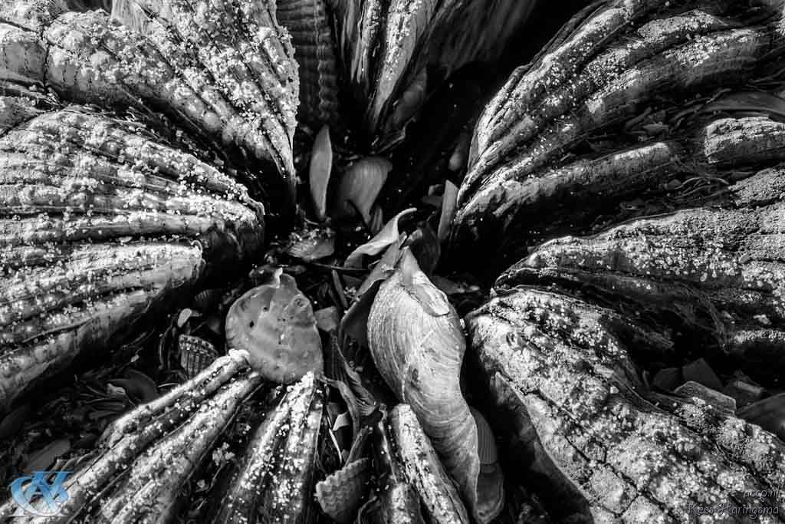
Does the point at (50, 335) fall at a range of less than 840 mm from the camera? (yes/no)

Yes.

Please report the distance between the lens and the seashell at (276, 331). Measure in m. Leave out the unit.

0.45

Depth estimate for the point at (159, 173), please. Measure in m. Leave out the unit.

0.46

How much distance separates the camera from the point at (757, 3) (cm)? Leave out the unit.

53

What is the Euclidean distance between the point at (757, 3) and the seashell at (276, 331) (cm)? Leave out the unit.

38

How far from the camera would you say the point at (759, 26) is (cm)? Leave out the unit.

51

